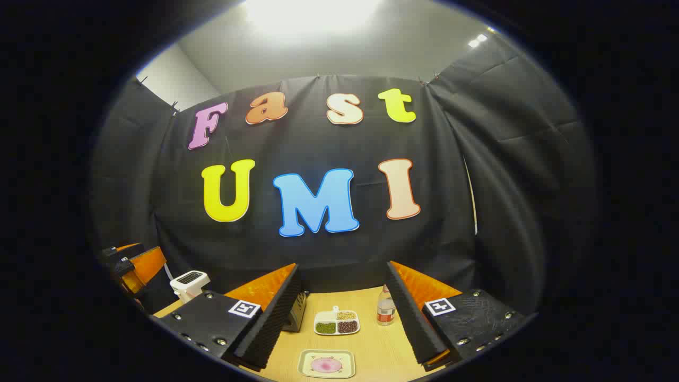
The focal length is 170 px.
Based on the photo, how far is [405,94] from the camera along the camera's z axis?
0.750m

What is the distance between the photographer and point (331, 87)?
29.17 inches

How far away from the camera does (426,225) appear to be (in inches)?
27.27

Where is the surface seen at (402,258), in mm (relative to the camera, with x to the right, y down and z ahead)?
(279, 329, 686)

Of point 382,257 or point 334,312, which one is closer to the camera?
point 334,312

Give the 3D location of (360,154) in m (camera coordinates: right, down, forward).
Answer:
(0.084, -0.199, 0.709)

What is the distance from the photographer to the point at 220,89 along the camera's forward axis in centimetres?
114.2

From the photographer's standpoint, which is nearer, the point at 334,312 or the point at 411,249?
the point at 334,312

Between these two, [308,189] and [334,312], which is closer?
[334,312]

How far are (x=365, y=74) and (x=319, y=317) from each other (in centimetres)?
150.5

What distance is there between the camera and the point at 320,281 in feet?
2.225

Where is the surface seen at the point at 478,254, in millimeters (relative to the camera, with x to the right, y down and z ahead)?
(701, 345, 600)

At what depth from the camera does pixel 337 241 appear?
0.688 m

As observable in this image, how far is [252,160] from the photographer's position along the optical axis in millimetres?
686

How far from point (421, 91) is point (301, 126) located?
0.749 m

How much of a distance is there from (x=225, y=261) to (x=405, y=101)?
131.8 cm

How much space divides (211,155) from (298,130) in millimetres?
482

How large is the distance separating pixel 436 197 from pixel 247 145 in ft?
3.051

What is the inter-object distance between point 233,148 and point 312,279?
0.799m

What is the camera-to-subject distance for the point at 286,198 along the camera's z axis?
2.248ft

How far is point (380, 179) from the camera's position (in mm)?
705
